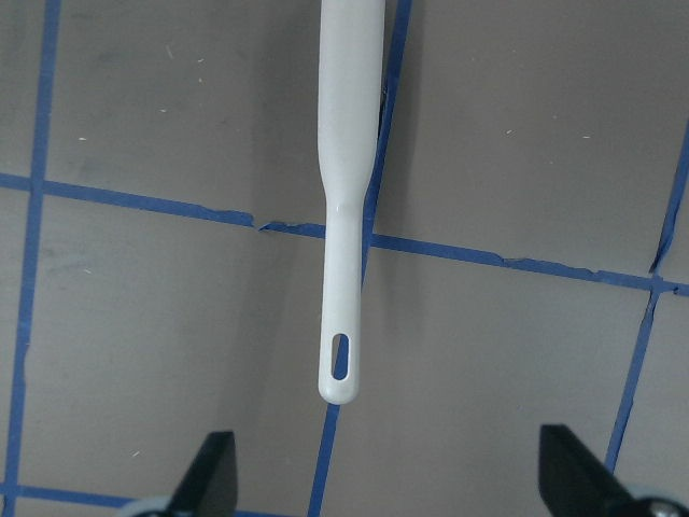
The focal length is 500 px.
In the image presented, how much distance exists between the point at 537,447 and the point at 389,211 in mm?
237

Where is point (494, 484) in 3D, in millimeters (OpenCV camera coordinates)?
(123, 185, 413)

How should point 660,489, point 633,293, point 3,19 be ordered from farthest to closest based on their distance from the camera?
1. point 660,489
2. point 633,293
3. point 3,19

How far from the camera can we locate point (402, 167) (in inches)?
14.47

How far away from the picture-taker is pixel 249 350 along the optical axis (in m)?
0.382

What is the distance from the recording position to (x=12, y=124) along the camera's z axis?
1.135 ft

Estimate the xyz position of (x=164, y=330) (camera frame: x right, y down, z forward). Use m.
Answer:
(-0.137, 0.052, 0.375)

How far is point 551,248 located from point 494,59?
0.147 metres

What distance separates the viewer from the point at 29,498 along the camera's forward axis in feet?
1.279

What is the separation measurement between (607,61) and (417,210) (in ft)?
0.578

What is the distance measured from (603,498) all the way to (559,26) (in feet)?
1.137

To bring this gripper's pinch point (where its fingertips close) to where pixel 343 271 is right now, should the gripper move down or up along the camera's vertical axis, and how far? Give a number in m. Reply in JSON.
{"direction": "up", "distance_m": 0.051}

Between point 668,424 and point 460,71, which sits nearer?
point 460,71

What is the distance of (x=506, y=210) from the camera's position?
1.238 feet

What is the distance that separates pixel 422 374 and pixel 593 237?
16.9cm

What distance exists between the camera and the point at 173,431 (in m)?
0.388

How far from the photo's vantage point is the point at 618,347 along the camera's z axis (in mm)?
401

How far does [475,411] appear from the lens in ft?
1.318

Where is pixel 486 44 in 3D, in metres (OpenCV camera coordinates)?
(0.100, -0.154, 0.357)

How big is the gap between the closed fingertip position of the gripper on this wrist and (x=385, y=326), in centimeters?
22.6

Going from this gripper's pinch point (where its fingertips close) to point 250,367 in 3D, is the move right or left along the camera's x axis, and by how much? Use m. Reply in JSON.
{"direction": "left", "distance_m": 0.086}

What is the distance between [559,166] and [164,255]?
11.85 inches

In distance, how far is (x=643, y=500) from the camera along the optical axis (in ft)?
0.351

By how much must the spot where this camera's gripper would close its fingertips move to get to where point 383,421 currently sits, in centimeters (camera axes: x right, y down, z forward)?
(1.8, 7.1, 23.8)

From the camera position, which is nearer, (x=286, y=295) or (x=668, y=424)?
(x=286, y=295)

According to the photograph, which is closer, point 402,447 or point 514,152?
point 514,152

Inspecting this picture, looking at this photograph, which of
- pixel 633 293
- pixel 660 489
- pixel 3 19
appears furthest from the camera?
pixel 660 489
